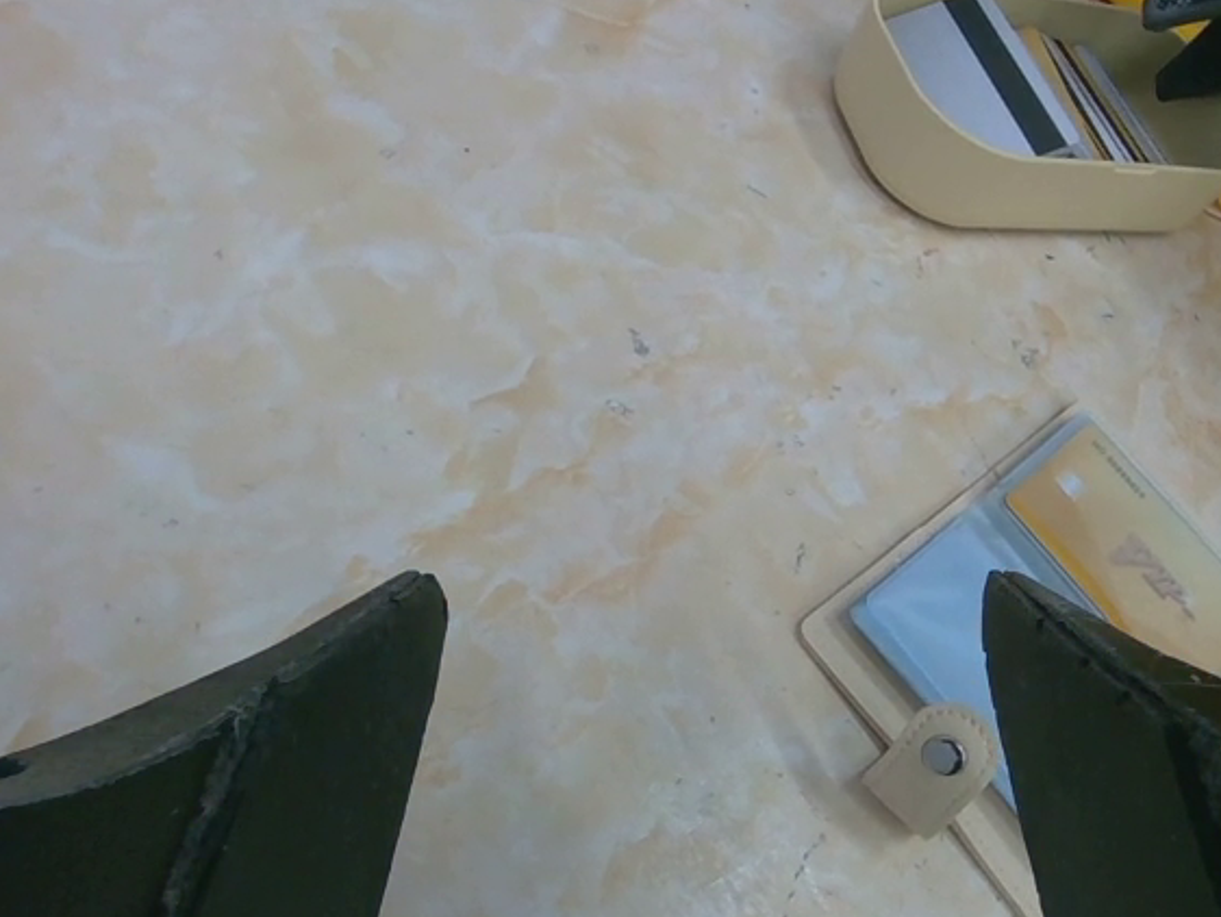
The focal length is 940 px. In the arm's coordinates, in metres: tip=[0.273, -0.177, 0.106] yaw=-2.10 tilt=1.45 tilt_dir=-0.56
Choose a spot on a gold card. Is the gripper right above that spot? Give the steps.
Gold card: pixel (1087, 503)
Where the gripper would land: (585, 760)
Error right in the picture: about 0.157 m
Error up in the picture: about 0.095 m
Picture right, in the arm's axes = (cos(yaw), sin(yaw)) = (cos(-2.10), sin(-2.10)) = (-0.505, -0.863)
Picture up, in the arm's axes = (-sin(yaw), cos(yaw)) = (0.863, -0.505)
Move = error right * picture right + error up * picture up = 0.157 * (-0.505, -0.863) + 0.095 * (0.863, -0.505) = (0.003, -0.183) m
New position = tip + move = (0.273, -0.177) + (0.003, -0.183) = (0.276, -0.360) m
Distance to move = sqrt(0.003^2 + (-0.183)^2) = 0.183 m
Lined up (within 0.02 m)? 0.183 >= 0.02, so no
